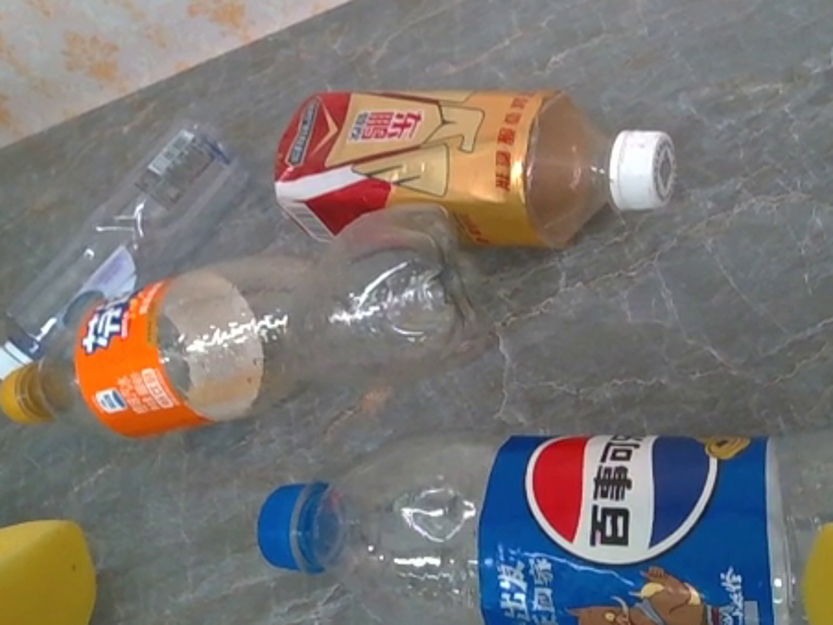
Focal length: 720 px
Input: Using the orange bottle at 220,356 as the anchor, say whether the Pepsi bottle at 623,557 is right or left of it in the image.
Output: right
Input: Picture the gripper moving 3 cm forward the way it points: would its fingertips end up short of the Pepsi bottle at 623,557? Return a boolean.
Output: True
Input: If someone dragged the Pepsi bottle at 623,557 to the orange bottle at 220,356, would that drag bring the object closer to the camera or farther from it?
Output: farther
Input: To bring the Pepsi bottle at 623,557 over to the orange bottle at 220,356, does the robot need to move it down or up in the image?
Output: up
